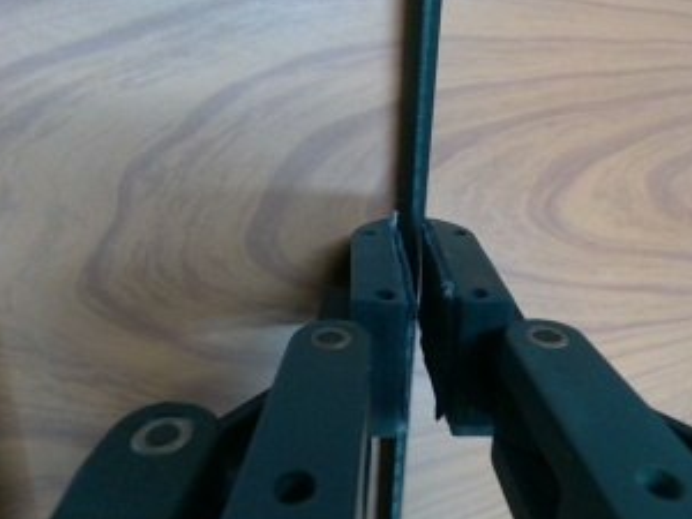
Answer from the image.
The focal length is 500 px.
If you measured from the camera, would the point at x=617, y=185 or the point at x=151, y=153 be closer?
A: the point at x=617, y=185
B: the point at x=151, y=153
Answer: B
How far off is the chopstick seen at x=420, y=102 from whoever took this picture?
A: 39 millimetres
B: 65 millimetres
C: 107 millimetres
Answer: C
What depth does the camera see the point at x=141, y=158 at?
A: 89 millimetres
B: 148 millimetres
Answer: A
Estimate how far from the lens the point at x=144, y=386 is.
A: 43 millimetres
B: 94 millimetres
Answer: B
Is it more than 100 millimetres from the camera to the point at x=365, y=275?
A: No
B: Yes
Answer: A
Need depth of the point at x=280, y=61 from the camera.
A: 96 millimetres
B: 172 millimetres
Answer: A
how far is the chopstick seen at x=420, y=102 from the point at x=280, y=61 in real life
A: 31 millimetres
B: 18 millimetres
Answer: A
